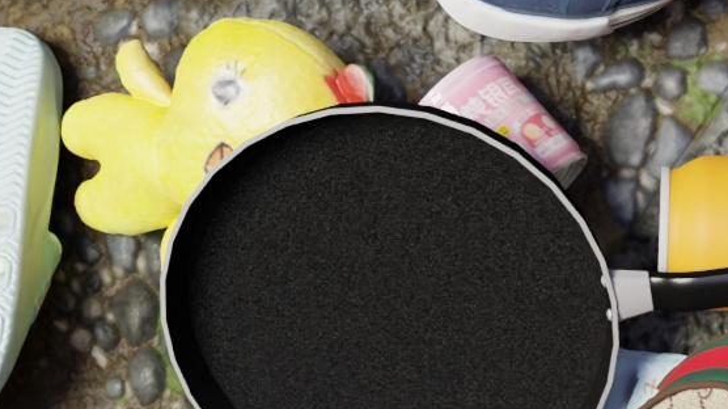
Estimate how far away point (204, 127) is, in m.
0.595
